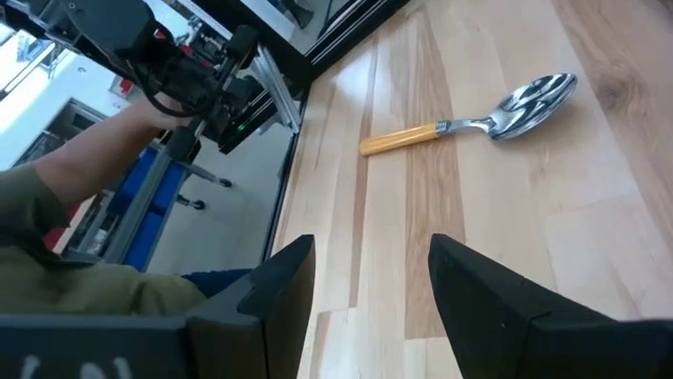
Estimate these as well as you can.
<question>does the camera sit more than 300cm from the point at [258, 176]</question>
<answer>No.</answer>
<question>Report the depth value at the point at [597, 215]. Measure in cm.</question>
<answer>That's 16.2cm.</answer>
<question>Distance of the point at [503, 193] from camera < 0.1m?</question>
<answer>No.</answer>
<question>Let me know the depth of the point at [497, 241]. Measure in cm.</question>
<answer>19.3cm from the camera.</answer>
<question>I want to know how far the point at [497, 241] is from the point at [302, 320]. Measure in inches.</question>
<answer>I'd say 5.7in.</answer>
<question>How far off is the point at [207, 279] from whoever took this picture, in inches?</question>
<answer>Its depth is about 27.8in.</answer>
